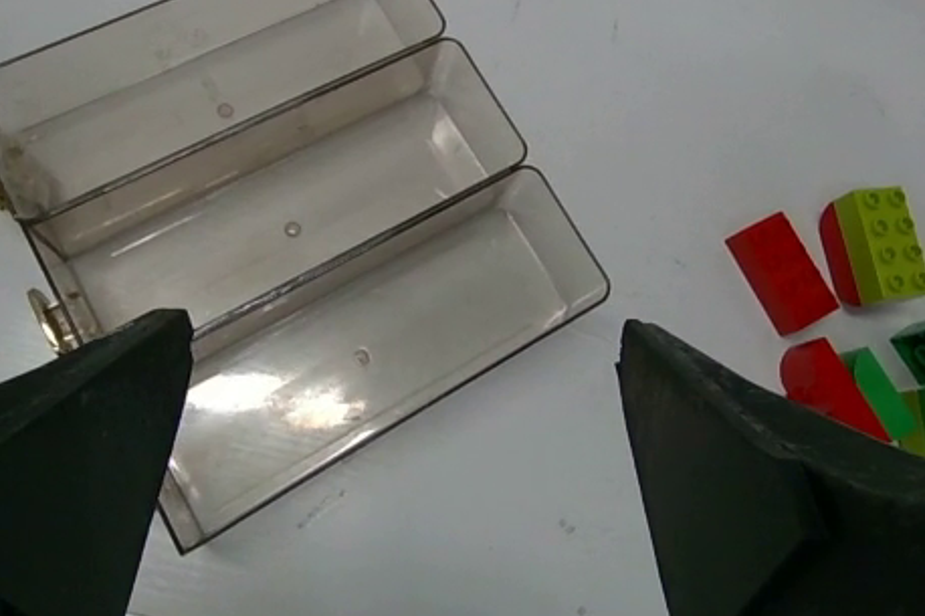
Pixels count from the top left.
Q1. For a narrow frame that holds only half the photo, right or left, which half should go in so the yellow-green lego at pixel column 887, row 259 is excluded?
A1. left

Q2. Which side of the image centre has room free of the yellow-green lego at pixel column 887, row 259, right or left?
A2. left

